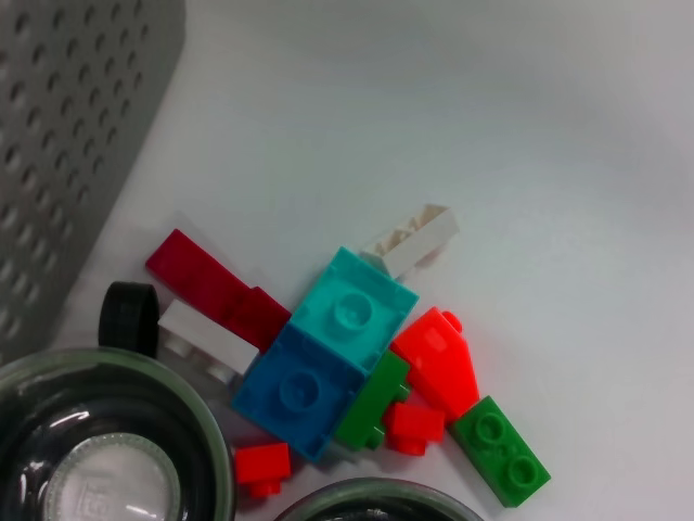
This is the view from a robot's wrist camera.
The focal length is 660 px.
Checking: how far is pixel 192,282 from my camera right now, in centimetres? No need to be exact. 22 centimetres
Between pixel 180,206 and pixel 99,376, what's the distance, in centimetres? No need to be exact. 7 centimetres
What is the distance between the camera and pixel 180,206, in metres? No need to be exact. 0.23 metres
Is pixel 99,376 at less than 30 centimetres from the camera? yes
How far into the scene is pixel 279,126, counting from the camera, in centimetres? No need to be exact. 24 centimetres
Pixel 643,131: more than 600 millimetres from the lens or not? no
